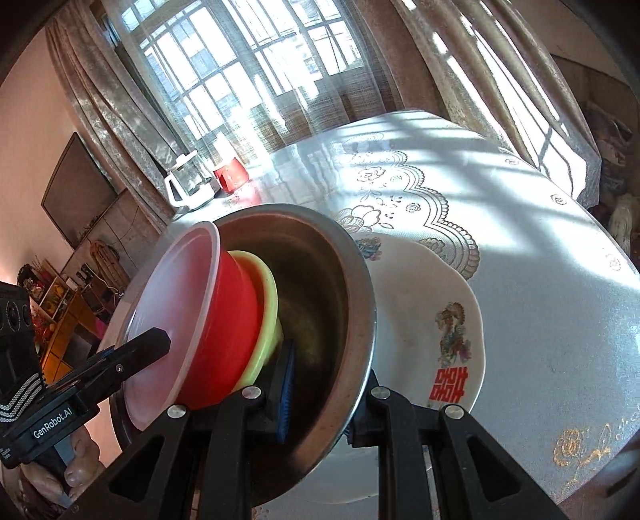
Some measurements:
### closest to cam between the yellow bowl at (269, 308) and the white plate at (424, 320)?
The yellow bowl is the nearer one.

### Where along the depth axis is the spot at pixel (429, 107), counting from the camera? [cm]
72.2 centimetres from the camera.

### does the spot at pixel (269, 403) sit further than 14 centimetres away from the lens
no

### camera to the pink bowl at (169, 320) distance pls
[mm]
It's 148 millimetres away.

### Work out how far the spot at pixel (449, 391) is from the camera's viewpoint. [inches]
About 4.2 inches.

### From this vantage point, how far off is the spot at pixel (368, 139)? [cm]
The depth is 53.5 centimetres.

